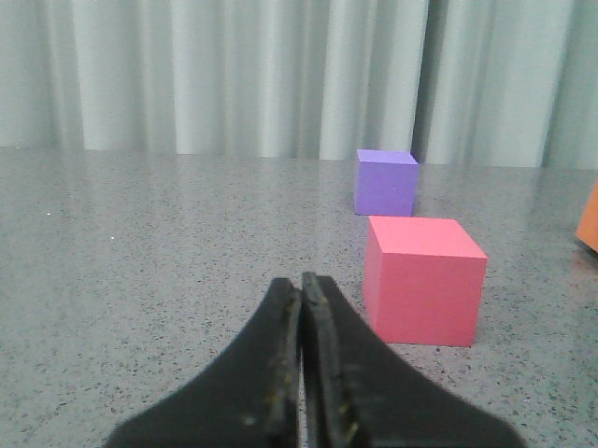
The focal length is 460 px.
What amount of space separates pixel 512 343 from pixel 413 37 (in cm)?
51.7

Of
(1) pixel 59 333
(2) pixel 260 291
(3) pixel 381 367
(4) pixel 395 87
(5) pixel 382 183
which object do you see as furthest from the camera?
(4) pixel 395 87

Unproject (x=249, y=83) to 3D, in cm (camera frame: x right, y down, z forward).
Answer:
(-7.8, -18.8, 71.8)

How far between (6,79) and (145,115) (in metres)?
0.206

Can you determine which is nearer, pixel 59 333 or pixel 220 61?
pixel 59 333

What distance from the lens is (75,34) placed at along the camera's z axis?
2.216 ft

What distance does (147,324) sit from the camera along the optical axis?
0.959 ft

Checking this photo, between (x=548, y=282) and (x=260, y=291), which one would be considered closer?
(x=260, y=291)

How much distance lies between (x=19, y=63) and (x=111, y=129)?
163 millimetres

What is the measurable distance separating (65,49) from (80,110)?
91 mm

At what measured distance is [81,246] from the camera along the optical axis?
39.8 cm

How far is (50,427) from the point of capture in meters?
0.212

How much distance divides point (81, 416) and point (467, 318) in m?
0.214

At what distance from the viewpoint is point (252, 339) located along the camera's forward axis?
8.7 centimetres

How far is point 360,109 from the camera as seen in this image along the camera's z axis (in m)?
0.743

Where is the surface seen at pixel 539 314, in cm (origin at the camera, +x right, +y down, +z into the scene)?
(16.8, 7.8, 32.3)

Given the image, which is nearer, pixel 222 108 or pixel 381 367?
pixel 381 367

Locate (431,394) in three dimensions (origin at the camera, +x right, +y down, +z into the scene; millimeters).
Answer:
(19, 28, 68)

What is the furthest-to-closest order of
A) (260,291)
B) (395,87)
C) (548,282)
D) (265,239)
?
1. (395,87)
2. (265,239)
3. (548,282)
4. (260,291)

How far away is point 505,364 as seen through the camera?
269 mm

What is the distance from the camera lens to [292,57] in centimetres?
70.9

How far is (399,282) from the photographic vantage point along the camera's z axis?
0.270m

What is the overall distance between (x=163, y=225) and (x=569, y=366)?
0.351 metres
